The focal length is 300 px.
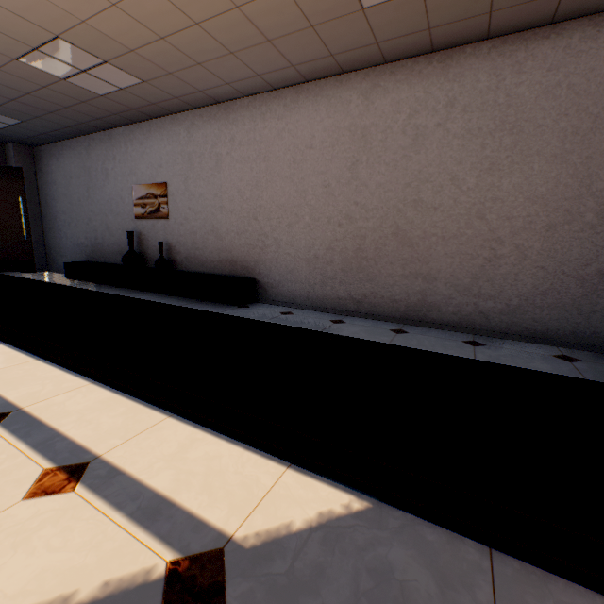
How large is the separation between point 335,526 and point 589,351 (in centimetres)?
337

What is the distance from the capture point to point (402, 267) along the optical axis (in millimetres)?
3725

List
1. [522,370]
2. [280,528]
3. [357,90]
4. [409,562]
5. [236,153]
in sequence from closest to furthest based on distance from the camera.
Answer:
[409,562], [280,528], [522,370], [357,90], [236,153]

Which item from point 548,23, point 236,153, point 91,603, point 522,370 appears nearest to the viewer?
point 91,603

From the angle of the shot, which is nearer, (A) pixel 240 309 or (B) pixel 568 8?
(B) pixel 568 8

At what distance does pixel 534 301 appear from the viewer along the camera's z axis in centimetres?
315

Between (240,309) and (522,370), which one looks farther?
(240,309)

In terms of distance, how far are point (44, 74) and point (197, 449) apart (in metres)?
5.31

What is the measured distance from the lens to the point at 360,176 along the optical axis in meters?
3.79

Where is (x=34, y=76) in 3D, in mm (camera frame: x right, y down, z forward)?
(-3568, -3002, 4027)

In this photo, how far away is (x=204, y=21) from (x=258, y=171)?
5.84 ft

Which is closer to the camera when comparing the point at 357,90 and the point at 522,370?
the point at 522,370

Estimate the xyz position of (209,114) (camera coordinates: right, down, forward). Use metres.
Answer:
(-1.46, -2.94, 4.75)

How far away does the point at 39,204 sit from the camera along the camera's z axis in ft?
24.9

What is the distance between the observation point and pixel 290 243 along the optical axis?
441cm

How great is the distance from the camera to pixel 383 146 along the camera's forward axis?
3615mm

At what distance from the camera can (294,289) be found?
4492 millimetres

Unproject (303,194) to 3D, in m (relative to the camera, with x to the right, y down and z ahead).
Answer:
(0.02, -1.49, 4.20)

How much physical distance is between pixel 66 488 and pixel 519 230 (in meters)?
3.99

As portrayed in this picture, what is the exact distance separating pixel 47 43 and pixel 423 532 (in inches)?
211

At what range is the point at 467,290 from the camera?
3428 mm

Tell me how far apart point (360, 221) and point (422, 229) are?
770 mm

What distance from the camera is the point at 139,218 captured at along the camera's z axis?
5875 millimetres
